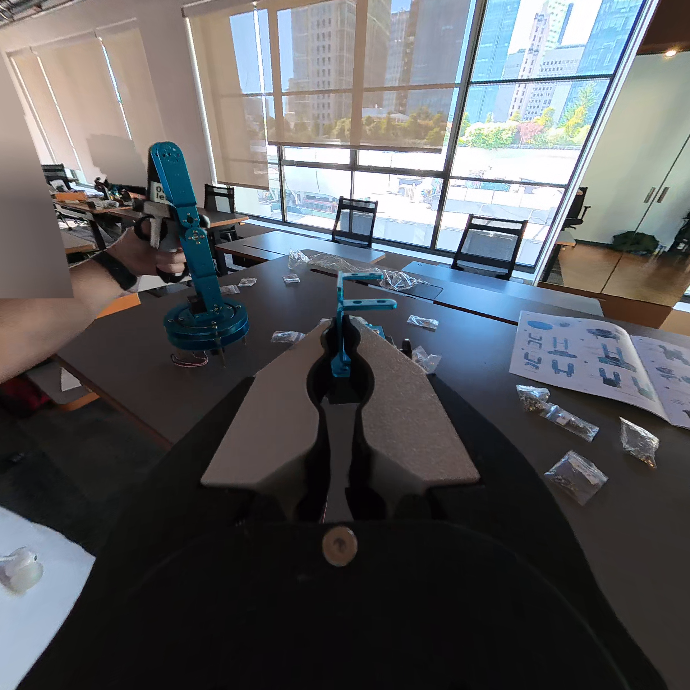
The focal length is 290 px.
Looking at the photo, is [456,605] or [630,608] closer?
[456,605]

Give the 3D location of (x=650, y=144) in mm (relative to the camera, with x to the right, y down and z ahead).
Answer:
(2123, -1393, 2013)

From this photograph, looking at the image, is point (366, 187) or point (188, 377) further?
point (366, 187)

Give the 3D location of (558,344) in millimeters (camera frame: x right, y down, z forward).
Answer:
(411, 0, 558)

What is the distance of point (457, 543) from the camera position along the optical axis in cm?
5.0

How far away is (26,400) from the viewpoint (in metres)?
1.612

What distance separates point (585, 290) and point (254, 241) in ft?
9.726

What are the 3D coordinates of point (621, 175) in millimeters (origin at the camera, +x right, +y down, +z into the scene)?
(2055, -1258, 2149)

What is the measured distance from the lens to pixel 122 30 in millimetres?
4223

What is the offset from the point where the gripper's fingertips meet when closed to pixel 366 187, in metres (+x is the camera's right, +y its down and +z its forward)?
(0.283, -2.057, 3.658)

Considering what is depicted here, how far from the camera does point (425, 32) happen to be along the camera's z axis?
2.801m

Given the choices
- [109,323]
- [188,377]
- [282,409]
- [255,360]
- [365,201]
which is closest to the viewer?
[282,409]

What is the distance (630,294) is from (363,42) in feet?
11.865

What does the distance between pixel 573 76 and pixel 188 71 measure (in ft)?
15.340

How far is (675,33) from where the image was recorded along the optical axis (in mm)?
1914

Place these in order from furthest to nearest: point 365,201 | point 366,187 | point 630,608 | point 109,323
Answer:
point 366,187 > point 365,201 > point 109,323 > point 630,608

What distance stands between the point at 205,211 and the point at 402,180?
2336 mm

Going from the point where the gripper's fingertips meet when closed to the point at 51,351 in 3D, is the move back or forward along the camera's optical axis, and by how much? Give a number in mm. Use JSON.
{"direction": "forward", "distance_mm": 245}

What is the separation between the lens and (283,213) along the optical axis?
4.647 metres

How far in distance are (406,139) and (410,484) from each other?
4074 mm

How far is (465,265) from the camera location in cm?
245.7

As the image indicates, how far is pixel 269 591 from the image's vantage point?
0.045 metres

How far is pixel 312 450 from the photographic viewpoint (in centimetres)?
7.1

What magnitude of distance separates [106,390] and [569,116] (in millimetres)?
3838

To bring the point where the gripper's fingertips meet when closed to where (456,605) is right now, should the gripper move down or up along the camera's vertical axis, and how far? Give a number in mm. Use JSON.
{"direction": "down", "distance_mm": 52}

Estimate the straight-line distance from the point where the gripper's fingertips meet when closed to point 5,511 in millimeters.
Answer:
278

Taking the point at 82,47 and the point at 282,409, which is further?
the point at 82,47
